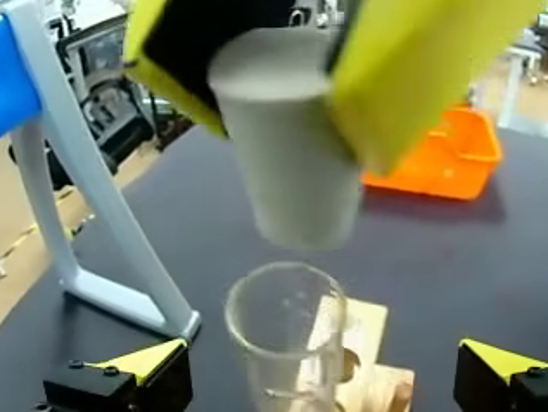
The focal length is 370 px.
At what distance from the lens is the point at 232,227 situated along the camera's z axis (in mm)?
400

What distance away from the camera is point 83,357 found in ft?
0.904

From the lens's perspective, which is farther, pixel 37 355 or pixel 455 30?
pixel 37 355

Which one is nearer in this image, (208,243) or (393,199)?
(208,243)

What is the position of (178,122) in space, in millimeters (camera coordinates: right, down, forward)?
(-650, -561, 2383)

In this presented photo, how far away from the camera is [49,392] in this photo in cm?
7.8

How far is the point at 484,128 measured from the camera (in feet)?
1.384

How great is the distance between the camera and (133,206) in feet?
1.464

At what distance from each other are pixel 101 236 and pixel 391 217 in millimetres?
339

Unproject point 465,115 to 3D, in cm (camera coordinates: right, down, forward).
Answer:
(26.6, -13.0, 45.4)

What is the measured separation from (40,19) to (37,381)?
0.287 meters

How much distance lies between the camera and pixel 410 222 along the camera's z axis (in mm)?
382

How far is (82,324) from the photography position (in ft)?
1.001

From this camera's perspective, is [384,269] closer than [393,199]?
Yes

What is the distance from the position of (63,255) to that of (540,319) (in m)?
0.449

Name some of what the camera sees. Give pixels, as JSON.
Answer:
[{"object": "grey stopper", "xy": [289, 161]}, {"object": "test tube", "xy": [289, 376]}]

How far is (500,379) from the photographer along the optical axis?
0.079 metres

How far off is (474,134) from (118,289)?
481 millimetres
